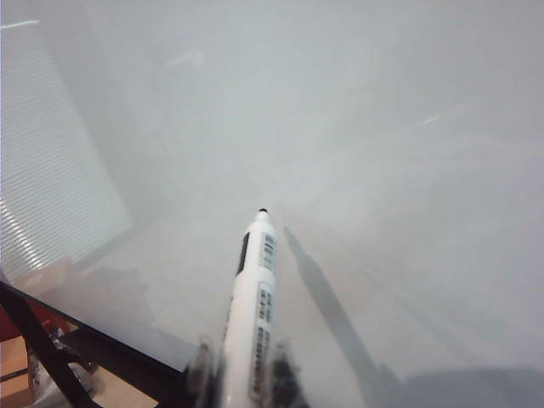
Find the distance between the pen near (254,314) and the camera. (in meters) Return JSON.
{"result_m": 0.117}
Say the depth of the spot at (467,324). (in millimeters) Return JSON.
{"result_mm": 174}
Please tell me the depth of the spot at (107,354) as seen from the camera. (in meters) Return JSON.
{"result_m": 0.557}
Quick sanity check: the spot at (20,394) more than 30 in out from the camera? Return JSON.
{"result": true}
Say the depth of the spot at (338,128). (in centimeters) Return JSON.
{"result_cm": 16.6}
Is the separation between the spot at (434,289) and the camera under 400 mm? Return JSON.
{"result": true}
